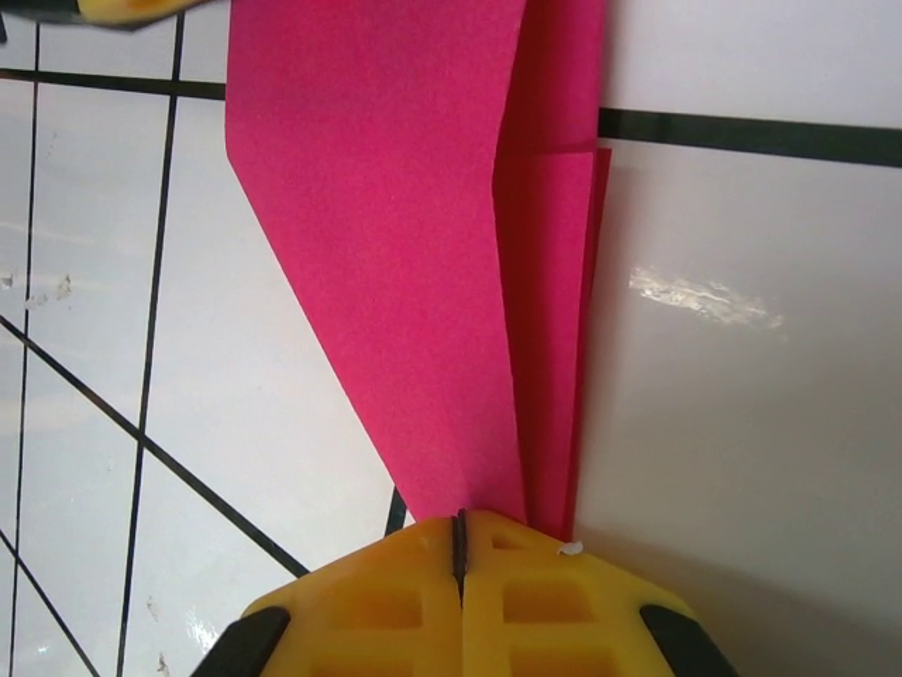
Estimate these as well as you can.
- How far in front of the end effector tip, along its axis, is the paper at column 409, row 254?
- It's 23 mm.
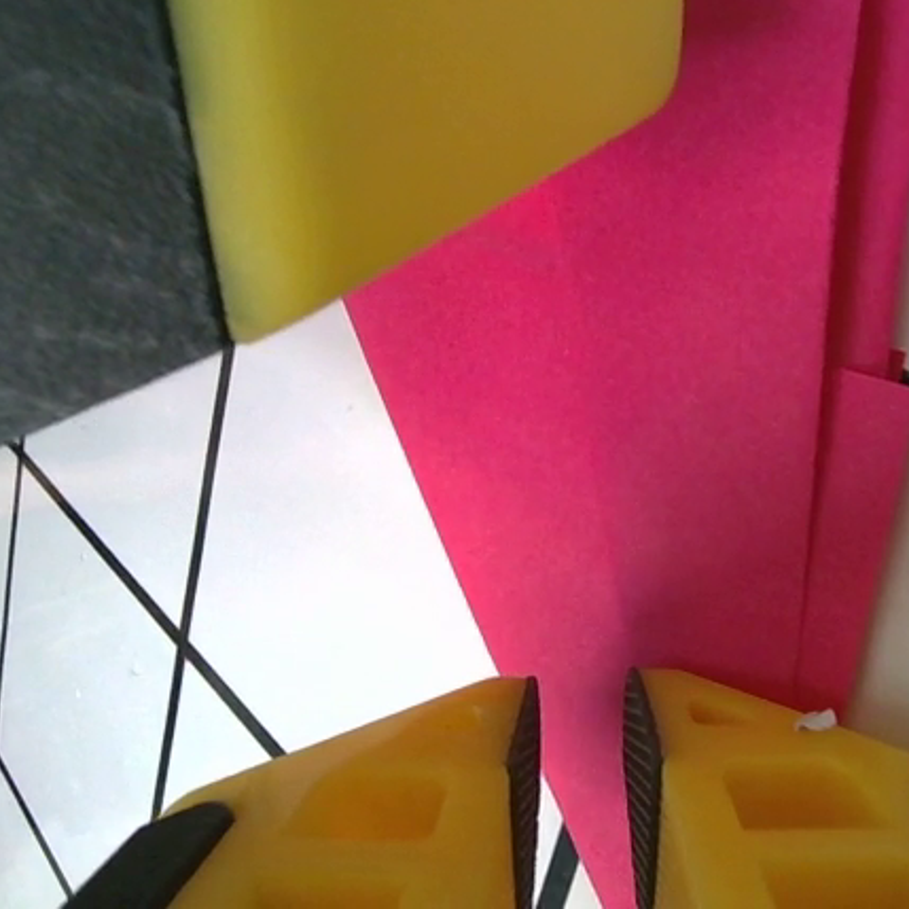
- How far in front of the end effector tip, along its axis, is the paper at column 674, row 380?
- It's 15 mm.
